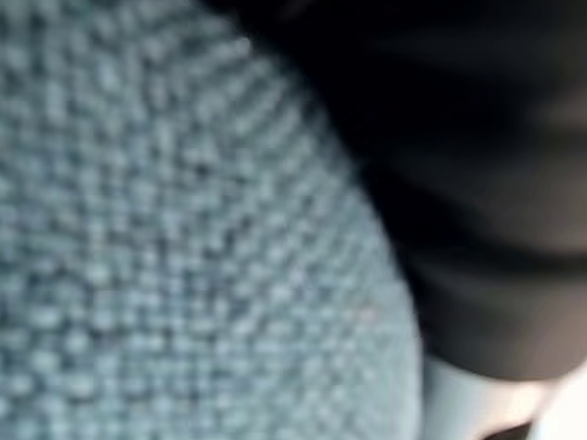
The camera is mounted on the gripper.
- Pick the farther one: the spot at pixel [531, 357] or the spot at pixel [48, 22]. Tell me briefly.
- The spot at pixel [531, 357], by depth.
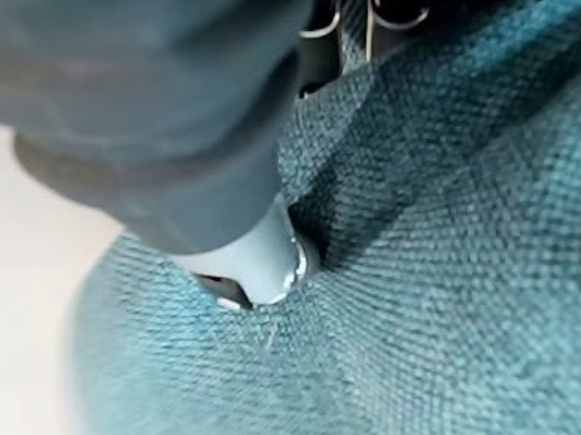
- Pick the farther one: the spot at pixel [455, 152] or the spot at pixel [29, 48]. Tell me briefly.
- The spot at pixel [455, 152], by depth.
